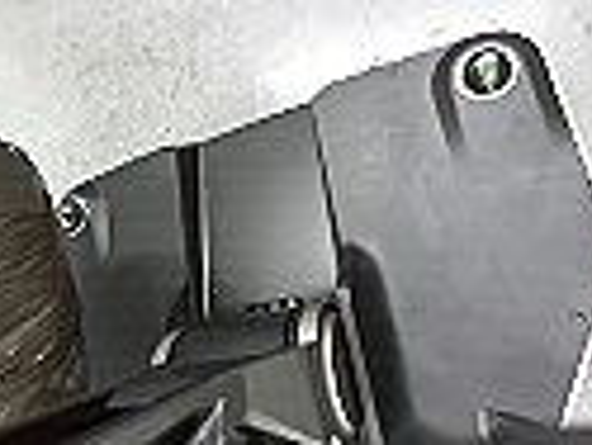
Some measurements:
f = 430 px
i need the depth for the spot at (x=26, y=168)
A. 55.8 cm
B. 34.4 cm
B
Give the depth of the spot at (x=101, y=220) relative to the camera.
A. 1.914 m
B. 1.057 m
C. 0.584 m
C
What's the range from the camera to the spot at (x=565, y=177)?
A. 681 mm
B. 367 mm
B
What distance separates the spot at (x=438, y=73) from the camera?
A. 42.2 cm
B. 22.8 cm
A
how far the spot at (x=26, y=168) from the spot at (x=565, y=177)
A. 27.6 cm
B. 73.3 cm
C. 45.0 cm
C
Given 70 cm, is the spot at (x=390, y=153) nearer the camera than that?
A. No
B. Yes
B
